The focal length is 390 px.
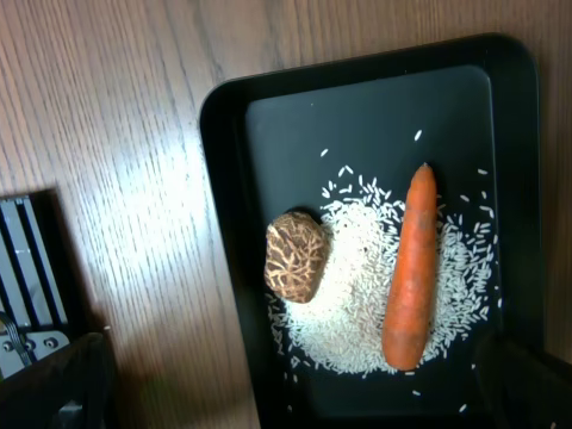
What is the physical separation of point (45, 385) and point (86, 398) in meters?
0.016

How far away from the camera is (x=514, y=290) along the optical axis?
25.0cm

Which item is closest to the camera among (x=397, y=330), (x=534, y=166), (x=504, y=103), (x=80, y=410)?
(x=80, y=410)

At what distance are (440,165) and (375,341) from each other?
134 mm

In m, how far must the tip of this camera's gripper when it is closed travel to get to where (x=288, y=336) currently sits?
0.209

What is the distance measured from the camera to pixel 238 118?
263 millimetres

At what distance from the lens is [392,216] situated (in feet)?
0.848

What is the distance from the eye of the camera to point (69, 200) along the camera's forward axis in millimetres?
301

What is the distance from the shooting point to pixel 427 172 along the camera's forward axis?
242 mm

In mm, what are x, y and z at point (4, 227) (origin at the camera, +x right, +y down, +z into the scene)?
(-215, 10, 297)

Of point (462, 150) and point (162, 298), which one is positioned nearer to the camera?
point (462, 150)

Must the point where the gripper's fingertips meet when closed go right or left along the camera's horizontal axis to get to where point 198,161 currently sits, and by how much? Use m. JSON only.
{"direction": "left", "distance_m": 0.063}

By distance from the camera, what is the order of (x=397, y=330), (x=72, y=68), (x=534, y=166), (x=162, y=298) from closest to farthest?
1. (x=534, y=166)
2. (x=397, y=330)
3. (x=72, y=68)
4. (x=162, y=298)

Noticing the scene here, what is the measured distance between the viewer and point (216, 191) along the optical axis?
0.800 feet

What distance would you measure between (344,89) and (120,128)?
0.161 metres

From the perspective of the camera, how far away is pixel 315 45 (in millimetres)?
246

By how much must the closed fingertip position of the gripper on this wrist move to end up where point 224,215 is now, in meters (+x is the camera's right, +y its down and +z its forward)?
(-0.041, -0.034, 0.157)

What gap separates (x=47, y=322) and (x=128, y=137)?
0.162 m

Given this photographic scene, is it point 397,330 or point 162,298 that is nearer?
point 397,330

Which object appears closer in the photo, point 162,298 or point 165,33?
point 165,33

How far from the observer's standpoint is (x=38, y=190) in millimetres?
303

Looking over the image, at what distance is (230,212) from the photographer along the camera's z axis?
259 mm

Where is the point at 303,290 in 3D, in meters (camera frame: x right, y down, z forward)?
(0.012, 0.051, 0.261)

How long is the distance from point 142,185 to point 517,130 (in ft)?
0.822

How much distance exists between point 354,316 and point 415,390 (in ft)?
0.254

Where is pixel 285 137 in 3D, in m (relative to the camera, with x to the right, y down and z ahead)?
(0.000, -0.052, 0.261)

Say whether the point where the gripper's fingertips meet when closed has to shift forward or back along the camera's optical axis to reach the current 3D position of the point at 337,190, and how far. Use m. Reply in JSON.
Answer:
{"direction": "forward", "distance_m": 0.167}
